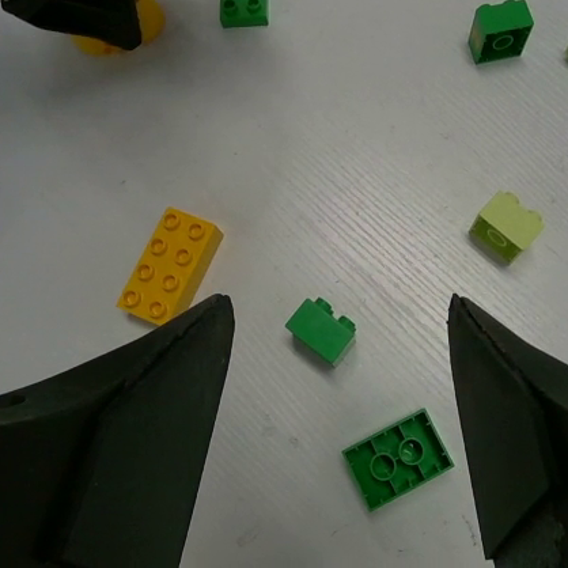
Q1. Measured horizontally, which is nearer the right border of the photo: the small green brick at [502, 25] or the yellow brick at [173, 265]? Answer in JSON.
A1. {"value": "the small green brick"}

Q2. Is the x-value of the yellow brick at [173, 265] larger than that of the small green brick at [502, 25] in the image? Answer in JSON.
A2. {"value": "no"}

